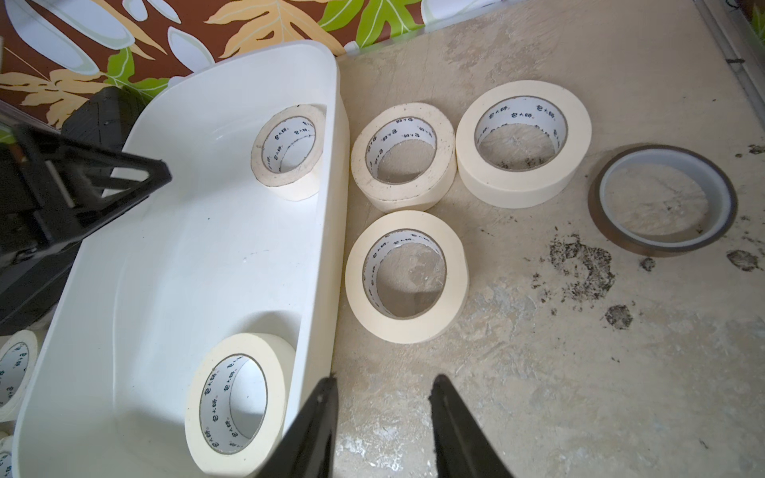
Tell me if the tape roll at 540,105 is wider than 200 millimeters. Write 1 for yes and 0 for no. 0
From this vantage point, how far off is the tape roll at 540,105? 26.8 centimeters.
